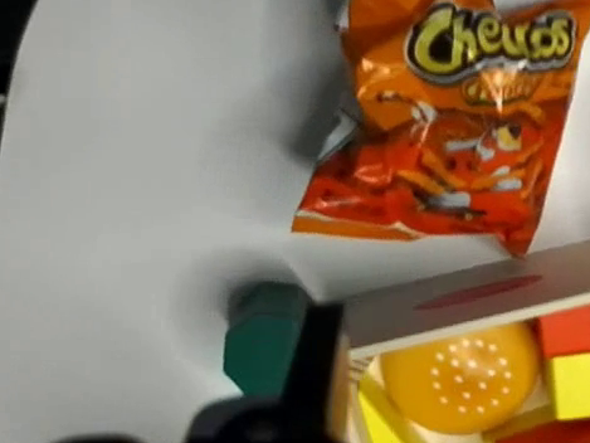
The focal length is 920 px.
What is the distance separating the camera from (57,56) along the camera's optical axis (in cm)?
39.7

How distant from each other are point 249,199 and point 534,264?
0.13 meters

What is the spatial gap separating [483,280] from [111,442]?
11.77 inches

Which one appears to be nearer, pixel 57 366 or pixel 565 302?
pixel 565 302

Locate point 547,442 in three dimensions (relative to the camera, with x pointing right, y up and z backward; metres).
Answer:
(0.111, -0.097, -0.393)

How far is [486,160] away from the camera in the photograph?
0.36m

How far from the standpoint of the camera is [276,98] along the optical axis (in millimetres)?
397

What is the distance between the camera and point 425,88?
1.144 feet

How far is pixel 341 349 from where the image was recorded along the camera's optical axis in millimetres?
145

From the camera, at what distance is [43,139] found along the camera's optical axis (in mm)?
407

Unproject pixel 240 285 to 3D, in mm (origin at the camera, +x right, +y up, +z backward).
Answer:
(-23, -29, -421)

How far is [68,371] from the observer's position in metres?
0.44

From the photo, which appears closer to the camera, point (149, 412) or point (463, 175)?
point (463, 175)

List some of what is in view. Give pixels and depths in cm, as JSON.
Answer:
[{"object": "tabletop", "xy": [136, 140], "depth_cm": 40.5}, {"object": "open wooden box", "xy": [489, 291], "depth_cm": 38.0}, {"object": "orange packet", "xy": [463, 105], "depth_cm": 35.2}, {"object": "green block", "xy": [263, 336], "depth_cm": 38.7}]

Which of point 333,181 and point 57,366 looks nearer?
point 333,181

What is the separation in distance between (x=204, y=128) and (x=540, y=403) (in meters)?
0.20

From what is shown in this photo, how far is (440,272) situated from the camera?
413 millimetres
